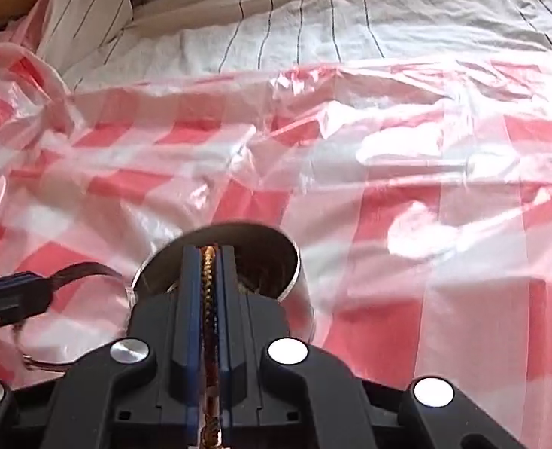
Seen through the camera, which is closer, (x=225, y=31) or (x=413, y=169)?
(x=413, y=169)

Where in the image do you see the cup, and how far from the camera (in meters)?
[299,284], 0.239 meters

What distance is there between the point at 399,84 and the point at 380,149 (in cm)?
10.8

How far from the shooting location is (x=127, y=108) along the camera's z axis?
0.51 m

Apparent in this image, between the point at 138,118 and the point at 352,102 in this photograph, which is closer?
the point at 352,102

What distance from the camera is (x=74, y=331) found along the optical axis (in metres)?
0.27

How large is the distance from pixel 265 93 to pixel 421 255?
0.27 metres

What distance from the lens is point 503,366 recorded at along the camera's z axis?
190mm

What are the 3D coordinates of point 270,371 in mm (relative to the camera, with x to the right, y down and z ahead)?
(0, 27, 82)

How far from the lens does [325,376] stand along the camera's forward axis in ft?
0.26

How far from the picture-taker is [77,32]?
2.294ft

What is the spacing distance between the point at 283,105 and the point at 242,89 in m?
0.05

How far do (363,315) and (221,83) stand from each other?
32.8 cm

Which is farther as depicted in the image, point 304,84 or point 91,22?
point 91,22

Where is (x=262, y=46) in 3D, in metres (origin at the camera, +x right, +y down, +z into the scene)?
(-0.015, -0.256, 0.638)

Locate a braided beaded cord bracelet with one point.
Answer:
(206, 284)

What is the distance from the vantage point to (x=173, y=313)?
99 mm

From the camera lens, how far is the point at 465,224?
0.28 meters

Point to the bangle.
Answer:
(86, 272)

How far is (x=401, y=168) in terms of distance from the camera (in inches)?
13.40
